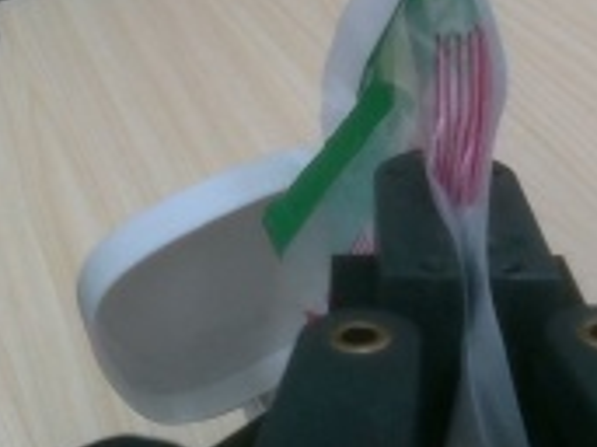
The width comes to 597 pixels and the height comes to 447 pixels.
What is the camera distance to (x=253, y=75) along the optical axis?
1.432 ft

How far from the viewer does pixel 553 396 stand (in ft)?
0.221

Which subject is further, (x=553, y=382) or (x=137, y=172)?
(x=137, y=172)

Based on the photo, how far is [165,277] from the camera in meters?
0.168

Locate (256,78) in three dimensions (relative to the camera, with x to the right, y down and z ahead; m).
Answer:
(-0.023, -0.084, 0.435)

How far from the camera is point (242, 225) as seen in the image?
16.7 centimetres

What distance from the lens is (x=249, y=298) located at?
0.191 meters

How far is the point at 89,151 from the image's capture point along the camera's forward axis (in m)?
0.415

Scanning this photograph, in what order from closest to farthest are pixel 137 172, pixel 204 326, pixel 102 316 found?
pixel 102 316 → pixel 204 326 → pixel 137 172

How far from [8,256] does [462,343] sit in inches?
13.45

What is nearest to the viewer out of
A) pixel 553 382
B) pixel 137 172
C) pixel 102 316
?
pixel 553 382

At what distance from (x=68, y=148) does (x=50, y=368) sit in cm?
12.8

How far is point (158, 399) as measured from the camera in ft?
0.640

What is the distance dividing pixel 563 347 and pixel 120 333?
4.83 inches

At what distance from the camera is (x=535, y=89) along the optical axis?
410mm

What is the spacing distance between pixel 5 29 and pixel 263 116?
0.185 meters

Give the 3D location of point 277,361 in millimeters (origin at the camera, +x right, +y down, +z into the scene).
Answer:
(-5, 38, 217)

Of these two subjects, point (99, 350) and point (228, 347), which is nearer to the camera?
point (99, 350)

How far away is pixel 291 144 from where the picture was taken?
15.91 inches

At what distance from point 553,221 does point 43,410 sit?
0.797 ft

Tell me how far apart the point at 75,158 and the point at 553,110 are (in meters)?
0.258

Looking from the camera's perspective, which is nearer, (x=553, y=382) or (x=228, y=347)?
(x=553, y=382)

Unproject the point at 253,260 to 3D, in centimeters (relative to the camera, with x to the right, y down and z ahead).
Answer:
(-1.0, 0.8, 17.9)
